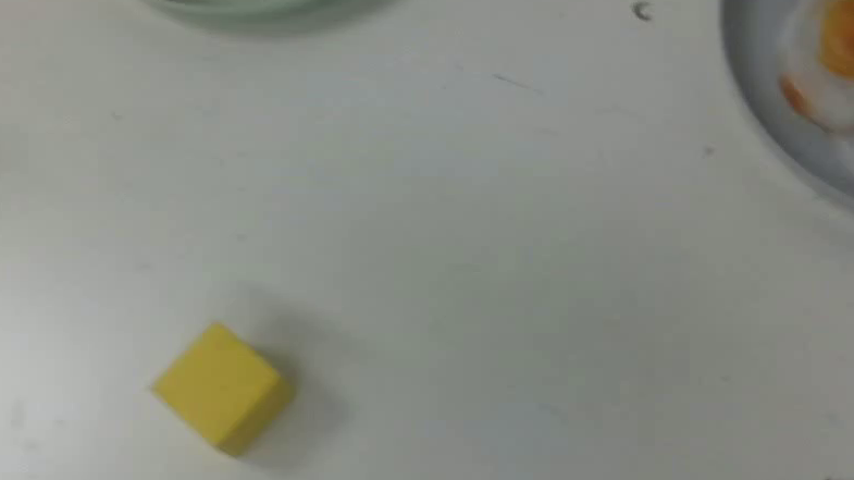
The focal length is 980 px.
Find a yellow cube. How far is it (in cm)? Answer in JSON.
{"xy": [222, 386], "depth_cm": 36.4}
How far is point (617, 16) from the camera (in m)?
0.439
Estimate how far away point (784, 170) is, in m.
0.414
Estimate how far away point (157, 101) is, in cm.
43.9
